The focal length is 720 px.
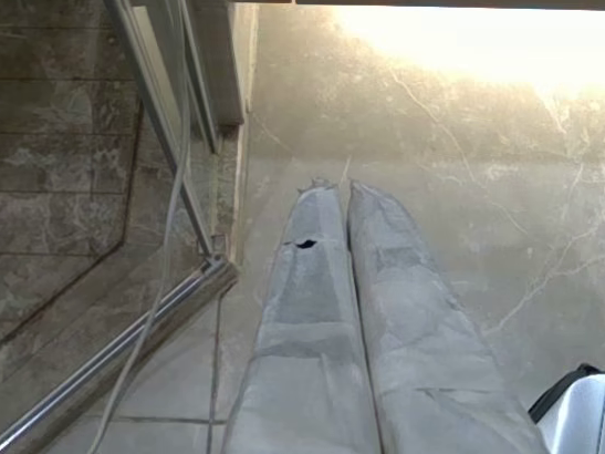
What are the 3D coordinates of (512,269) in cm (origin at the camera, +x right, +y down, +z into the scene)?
(23.4, 5.0, 81.8)

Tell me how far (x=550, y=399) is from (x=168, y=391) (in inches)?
16.03

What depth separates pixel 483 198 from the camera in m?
0.85

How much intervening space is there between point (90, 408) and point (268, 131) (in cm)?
38.9

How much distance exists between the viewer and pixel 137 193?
2.763ft

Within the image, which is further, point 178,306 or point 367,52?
point 367,52

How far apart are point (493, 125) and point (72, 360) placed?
22.44 inches

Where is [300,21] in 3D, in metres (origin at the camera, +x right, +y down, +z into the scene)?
(-0.009, -0.270, 0.945)

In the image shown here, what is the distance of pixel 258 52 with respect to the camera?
36.44 inches

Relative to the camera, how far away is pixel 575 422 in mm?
531

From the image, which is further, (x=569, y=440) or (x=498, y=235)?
(x=498, y=235)

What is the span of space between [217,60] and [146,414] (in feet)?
1.24

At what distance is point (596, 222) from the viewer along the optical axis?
2.759 feet

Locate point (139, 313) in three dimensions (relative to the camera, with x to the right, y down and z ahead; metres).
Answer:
(-0.185, 0.097, 0.773)

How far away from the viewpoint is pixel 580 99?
0.90m

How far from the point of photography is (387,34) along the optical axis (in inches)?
36.88

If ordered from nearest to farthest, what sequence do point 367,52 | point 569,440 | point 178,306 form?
point 569,440 < point 178,306 < point 367,52

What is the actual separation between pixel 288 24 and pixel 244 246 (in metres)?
0.32

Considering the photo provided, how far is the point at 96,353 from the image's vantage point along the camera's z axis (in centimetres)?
75.1

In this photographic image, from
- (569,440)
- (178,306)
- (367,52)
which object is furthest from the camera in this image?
(367,52)

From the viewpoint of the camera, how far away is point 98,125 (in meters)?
0.87

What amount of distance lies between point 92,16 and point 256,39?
0.723 feet
